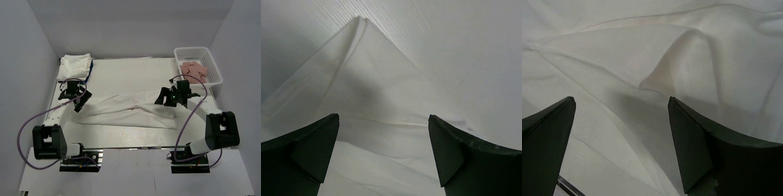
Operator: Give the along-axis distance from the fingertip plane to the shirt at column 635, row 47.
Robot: 6.6 cm.
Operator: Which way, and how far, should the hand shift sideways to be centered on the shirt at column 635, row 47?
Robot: Right 1.1 cm.
